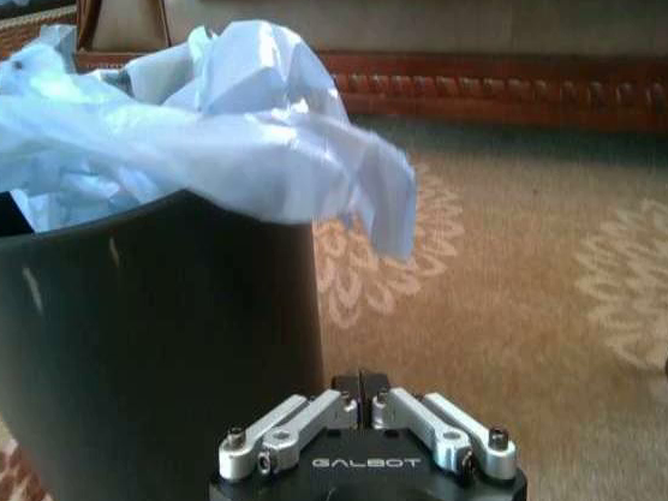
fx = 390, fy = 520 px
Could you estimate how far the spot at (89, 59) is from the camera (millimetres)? 891 millimetres
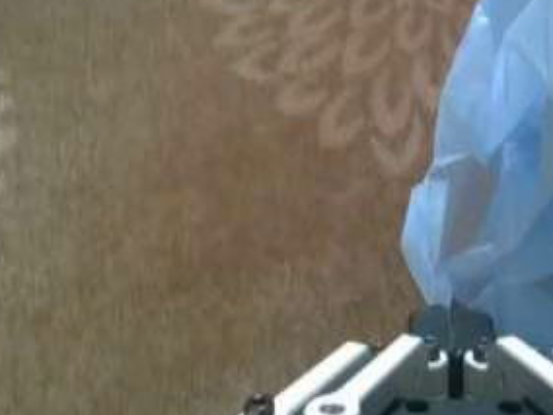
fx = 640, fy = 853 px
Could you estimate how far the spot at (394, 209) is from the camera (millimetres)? 484 millimetres
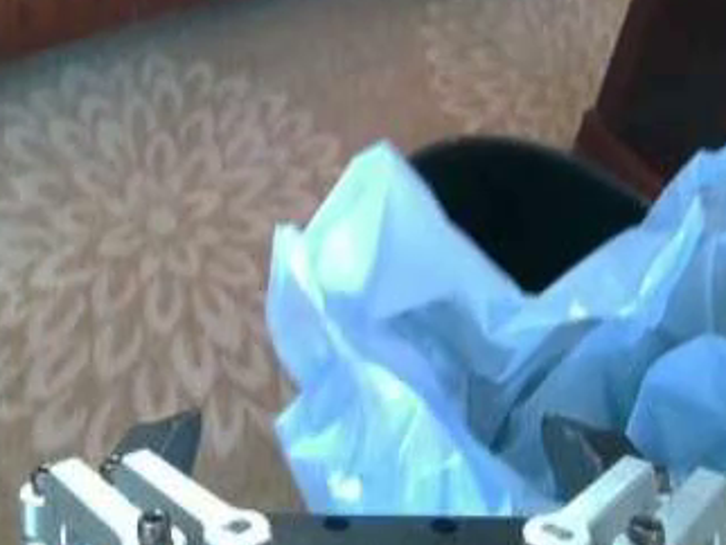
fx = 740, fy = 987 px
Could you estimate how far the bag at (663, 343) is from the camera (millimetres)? 373 millimetres
